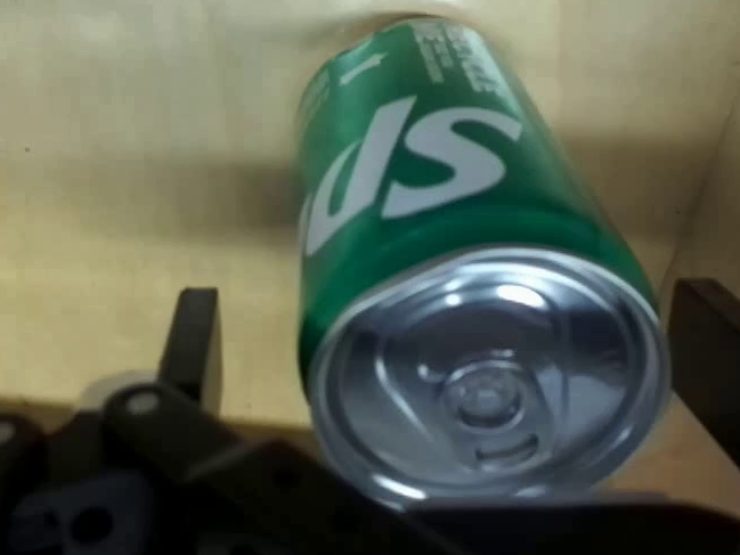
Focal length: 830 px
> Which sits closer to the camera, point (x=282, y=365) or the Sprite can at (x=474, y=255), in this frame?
the Sprite can at (x=474, y=255)
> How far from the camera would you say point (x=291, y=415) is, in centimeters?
26.9 centimeters
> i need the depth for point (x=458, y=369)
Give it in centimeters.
12.7 centimeters
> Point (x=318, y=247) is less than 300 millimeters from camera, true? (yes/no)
yes
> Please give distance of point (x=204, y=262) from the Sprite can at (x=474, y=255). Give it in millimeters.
134 millimeters
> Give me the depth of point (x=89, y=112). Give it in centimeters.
20.8 centimeters
